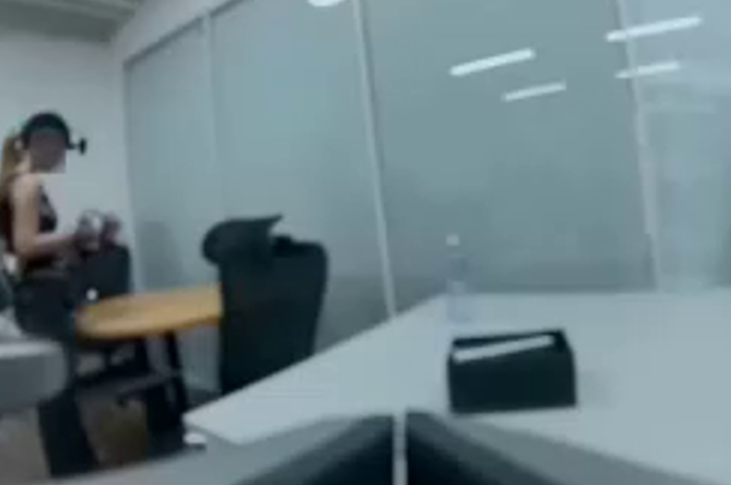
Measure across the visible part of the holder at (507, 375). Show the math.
True size: about 19.7 cm
Edges: (446, 376), (575, 367)
Apparent size = sqrt((575 - 446)^2 + (376 - 367)^2) = 129 px
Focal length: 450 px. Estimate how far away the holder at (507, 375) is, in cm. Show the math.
Depth = focal length * true size / apparent size = 450 * 19.7 / 129 = 68.7 cm
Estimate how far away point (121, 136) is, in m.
3.25
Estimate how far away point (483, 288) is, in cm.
175.5
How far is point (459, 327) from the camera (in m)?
1.14
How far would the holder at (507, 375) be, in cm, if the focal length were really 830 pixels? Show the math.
Depth = focal length * true size / apparent size = 830 * 19.7 / 129 = 126.8 cm
